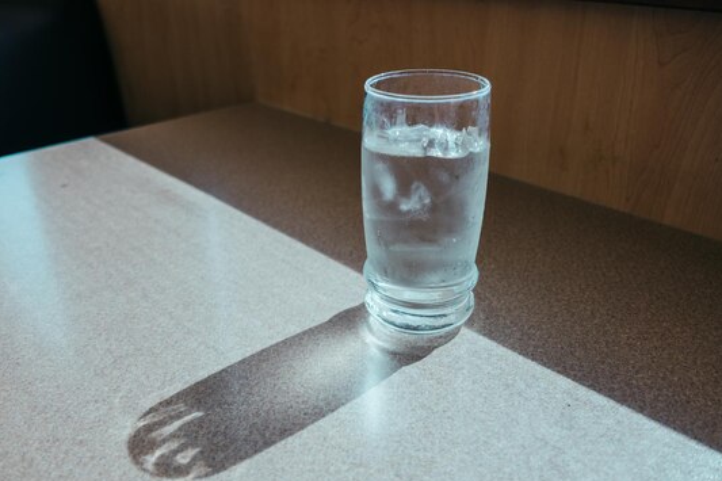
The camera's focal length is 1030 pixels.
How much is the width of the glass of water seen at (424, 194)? 6.8 cm.
